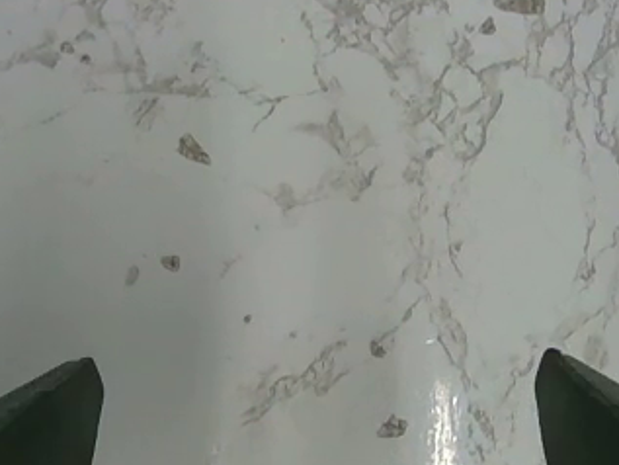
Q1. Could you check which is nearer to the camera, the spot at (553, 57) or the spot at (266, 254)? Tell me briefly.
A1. The spot at (266, 254) is in front.

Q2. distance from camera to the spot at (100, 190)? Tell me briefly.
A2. I'd estimate 209 mm.

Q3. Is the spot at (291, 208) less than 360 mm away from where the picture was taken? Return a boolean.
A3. True

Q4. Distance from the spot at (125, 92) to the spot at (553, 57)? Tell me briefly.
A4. It comes to 167 mm.

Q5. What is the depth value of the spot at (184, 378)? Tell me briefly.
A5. Around 210 mm.

